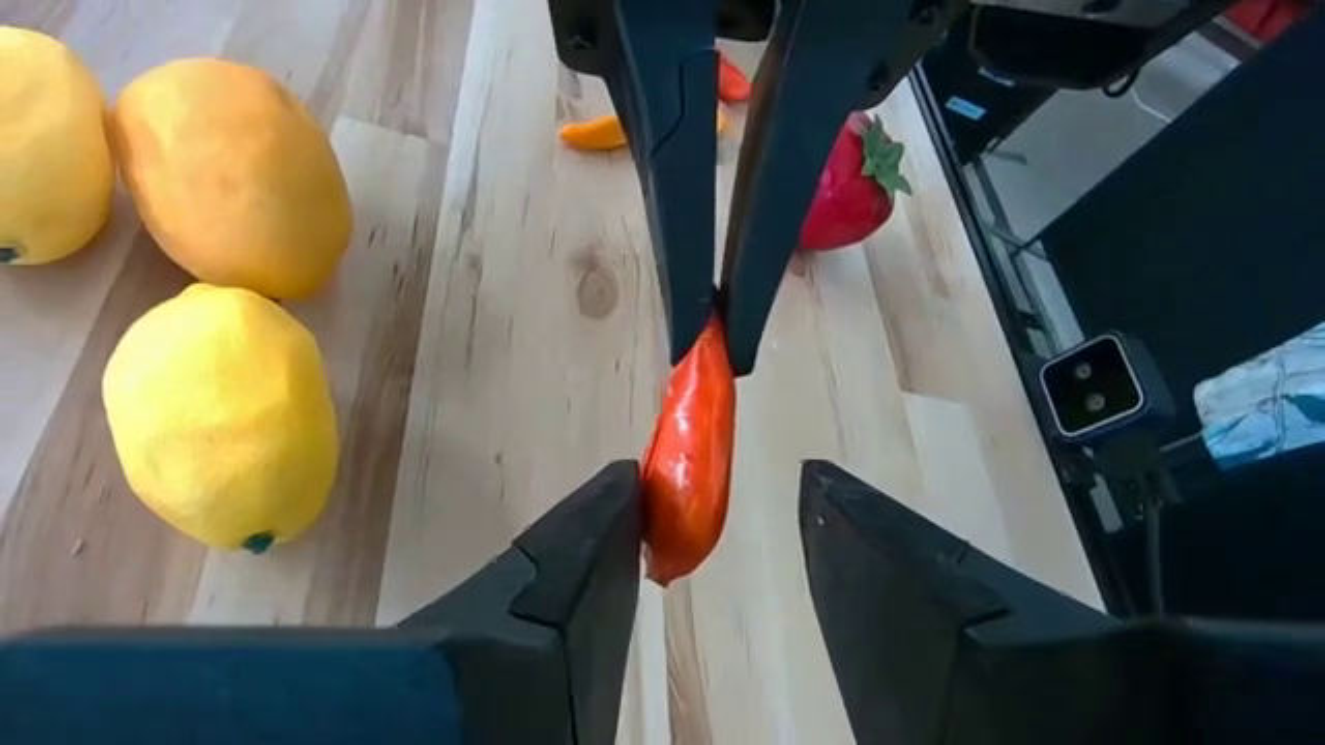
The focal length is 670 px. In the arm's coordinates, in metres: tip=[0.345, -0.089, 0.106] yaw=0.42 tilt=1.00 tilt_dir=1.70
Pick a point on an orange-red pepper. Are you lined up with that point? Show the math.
Orange-red pepper: pixel (688, 458)
Where the gripper would land if lowered vertically: (728, 495)
Offset right in the image ~ -0.009 m
Offset up in the image ~ 0.004 m
Image right, in the arm's axes = (cos(yaw), sin(yaw)) = (cos(0.42), sin(0.42)) = (0.913, 0.408)
Image up, in the arm's axes = (-sin(yaw), cos(yaw)) = (-0.408, 0.913)
Move = offset right * image right + offset up * image up = -0.009 * (0.913, 0.408) + 0.004 * (-0.408, 0.913) = (-0.010, 0.000) m
New position = tip + move = (0.345, -0.089) + (-0.010, 0.000) = (0.335, -0.089) m
Length of the move = sqrt((-0.010)**2 + 0.000**2) = 0.010 m
Lined up (within 0.02 m)? 0.010 < 0.02, so yes
